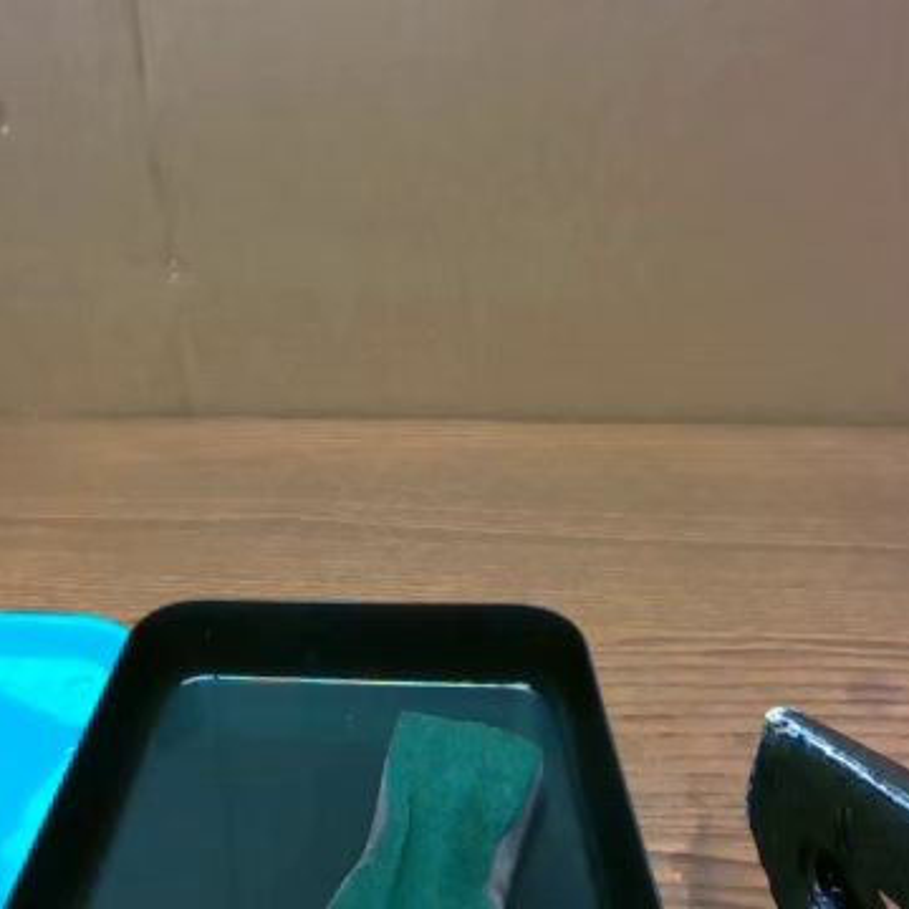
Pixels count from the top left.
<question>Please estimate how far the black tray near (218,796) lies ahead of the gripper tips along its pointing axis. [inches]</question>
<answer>roughly 6.1 inches</answer>
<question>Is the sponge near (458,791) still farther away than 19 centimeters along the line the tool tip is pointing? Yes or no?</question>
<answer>no</answer>
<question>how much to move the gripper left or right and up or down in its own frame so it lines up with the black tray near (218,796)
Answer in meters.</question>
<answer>left 0.052 meters, down 0.175 meters</answer>
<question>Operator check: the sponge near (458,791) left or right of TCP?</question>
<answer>right</answer>
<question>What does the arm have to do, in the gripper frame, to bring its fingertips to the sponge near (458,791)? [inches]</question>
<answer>right 1.3 inches, down 5.7 inches, forward 5.1 inches</answer>
